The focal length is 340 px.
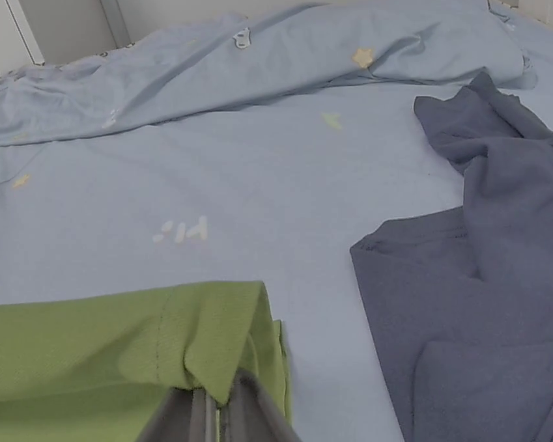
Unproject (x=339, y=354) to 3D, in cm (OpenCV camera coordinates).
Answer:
(4.0, 8.0, 20.0)

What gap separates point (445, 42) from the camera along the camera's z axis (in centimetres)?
43.4

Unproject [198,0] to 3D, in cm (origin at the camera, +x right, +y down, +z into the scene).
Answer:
(-30.3, -93.7, 123.3)

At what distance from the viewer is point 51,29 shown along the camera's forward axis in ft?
3.06

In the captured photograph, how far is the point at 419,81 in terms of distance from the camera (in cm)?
44.3

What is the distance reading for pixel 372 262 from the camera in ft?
0.79

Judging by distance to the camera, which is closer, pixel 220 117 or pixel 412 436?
pixel 412 436

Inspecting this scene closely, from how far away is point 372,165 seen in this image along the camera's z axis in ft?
1.08

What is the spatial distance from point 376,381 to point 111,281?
0.21m

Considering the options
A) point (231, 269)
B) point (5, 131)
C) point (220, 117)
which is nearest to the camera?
point (231, 269)

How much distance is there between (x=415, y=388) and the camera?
0.18m

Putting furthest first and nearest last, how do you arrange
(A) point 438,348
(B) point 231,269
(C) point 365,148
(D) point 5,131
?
(D) point 5,131 → (C) point 365,148 → (B) point 231,269 → (A) point 438,348

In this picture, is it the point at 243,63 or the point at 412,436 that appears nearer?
the point at 412,436

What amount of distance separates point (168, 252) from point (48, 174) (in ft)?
0.89

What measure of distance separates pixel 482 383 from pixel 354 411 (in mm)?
73

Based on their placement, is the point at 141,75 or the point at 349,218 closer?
the point at 349,218

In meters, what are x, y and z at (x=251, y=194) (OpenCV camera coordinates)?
(-0.023, -0.024, 0.315)

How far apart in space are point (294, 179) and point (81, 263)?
0.707 ft

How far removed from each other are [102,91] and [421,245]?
518mm

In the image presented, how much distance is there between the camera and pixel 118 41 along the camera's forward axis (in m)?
1.34

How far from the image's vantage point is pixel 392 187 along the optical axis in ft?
0.99

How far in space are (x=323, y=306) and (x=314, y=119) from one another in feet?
0.84

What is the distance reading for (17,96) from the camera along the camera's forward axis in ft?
1.82
